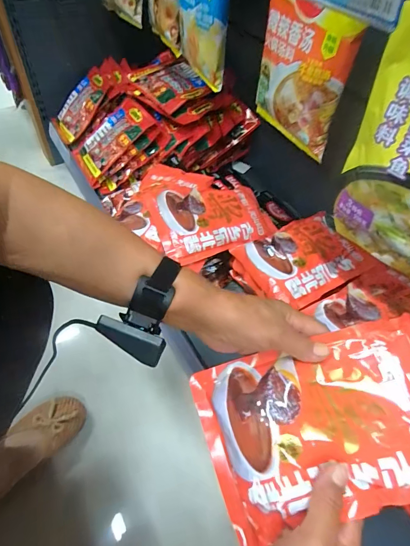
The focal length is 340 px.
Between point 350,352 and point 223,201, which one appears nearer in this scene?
point 350,352

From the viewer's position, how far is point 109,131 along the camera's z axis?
824mm

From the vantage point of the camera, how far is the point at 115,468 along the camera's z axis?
0.63m

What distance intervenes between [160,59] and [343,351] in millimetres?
880

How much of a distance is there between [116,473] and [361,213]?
598 mm

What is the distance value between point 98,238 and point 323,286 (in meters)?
0.40

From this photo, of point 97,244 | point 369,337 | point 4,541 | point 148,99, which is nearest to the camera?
point 97,244

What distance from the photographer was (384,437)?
313 millimetres

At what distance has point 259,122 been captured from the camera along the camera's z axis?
30.89 inches

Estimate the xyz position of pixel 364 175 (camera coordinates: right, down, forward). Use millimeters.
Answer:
(198, -123, 425)

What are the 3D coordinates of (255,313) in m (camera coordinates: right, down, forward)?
(0.048, 0.038, 0.331)

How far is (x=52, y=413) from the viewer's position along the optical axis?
61.6 cm

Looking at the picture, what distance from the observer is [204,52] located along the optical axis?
0.57m

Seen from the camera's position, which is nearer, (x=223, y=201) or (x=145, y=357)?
(x=145, y=357)

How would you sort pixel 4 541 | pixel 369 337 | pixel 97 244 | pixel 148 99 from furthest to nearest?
pixel 148 99 → pixel 4 541 → pixel 369 337 → pixel 97 244

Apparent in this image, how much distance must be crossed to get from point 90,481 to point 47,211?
53.7 cm

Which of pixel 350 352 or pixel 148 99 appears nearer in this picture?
pixel 350 352

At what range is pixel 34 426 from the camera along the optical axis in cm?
59.5

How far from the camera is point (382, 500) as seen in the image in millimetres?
306

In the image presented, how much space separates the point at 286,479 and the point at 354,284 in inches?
13.38

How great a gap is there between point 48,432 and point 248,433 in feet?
1.37

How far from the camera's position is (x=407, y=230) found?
409 millimetres

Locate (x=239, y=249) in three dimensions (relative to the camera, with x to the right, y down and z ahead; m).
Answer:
(0.061, -0.043, 0.611)
